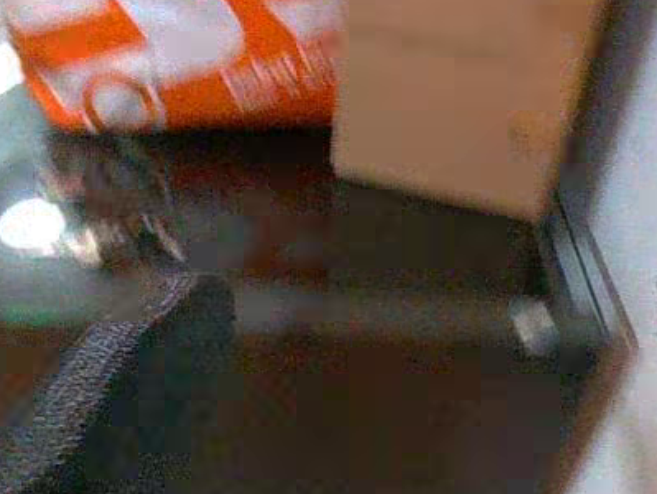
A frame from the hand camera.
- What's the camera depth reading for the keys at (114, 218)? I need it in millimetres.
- Maybe 474 mm.
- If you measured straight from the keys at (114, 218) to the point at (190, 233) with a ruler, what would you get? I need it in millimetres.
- About 56 mm, straight-line.
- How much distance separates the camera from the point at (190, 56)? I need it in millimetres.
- The point at (190, 56) sits about 500 mm away.
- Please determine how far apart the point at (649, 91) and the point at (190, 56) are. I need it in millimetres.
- Estimated: 321 mm.
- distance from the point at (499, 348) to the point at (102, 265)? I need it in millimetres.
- Straight line: 252 mm.
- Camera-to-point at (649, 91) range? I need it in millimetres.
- Roughly 388 mm.
